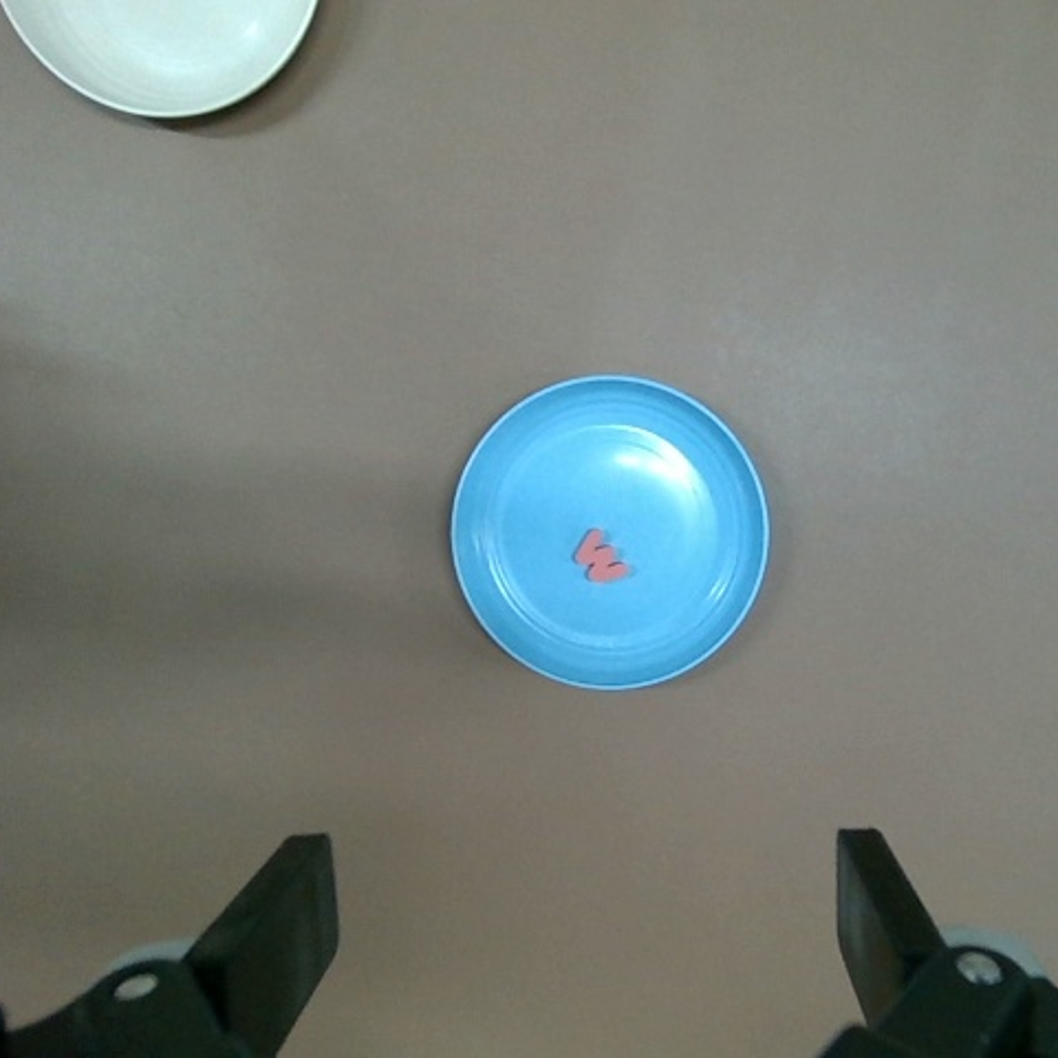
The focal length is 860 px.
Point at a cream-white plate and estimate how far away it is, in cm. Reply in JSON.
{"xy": [146, 56], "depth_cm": 51.9}
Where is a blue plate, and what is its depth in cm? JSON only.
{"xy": [611, 534], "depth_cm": 54.9}
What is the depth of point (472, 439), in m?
0.550
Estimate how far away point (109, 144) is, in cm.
53.0
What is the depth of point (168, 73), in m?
0.519
